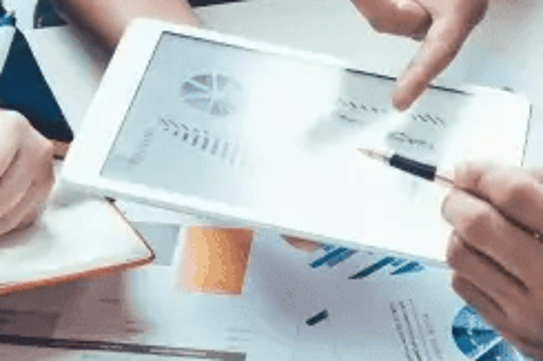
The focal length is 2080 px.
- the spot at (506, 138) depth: 111.1 cm
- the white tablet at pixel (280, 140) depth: 109.6 cm
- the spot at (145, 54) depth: 114.0 cm
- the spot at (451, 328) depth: 106.1 cm
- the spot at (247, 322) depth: 106.6 cm
